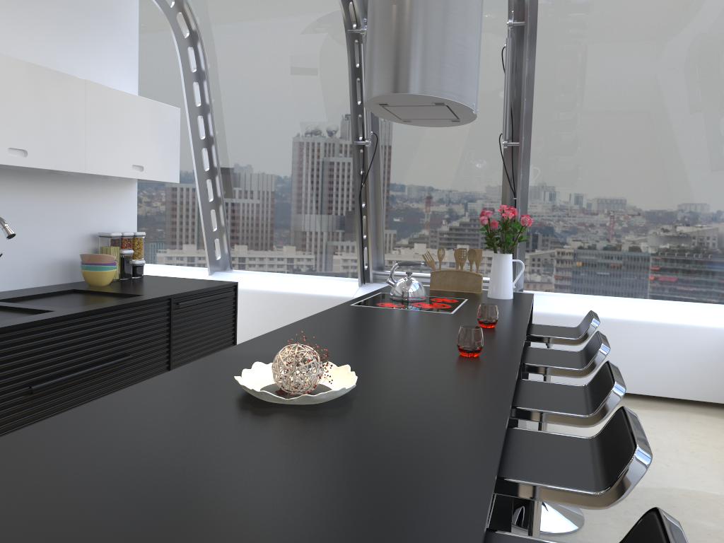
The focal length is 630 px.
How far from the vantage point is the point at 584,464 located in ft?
5.25

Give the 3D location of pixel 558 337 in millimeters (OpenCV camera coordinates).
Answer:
(1049, 354, 3353)

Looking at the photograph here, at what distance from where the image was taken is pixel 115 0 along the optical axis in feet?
13.6

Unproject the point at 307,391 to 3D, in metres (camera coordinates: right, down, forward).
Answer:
(-0.15, 0.33, 1.71)

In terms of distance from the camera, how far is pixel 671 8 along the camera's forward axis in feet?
14.6

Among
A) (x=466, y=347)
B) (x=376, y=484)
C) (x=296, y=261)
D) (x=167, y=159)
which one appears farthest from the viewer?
(x=296, y=261)

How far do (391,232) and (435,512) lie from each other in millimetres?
4732

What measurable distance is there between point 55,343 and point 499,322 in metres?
2.04

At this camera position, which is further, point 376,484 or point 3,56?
point 3,56

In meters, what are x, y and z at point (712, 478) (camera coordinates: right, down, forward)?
(1.91, 1.13, 3.41)

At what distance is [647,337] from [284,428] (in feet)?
13.5

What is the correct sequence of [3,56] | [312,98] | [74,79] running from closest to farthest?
1. [3,56]
2. [74,79]
3. [312,98]

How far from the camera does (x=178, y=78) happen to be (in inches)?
228

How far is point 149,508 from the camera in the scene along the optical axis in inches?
40.6

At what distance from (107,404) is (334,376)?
62 cm

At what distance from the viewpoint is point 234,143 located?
5.87 metres

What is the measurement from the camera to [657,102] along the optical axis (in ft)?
15.5

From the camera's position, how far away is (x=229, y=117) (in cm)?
578

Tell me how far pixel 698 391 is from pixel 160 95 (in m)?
5.27

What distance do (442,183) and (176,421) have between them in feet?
14.0

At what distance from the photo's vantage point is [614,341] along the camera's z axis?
16.0ft

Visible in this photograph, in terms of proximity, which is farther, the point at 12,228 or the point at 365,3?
the point at 365,3

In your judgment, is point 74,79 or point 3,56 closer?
point 3,56
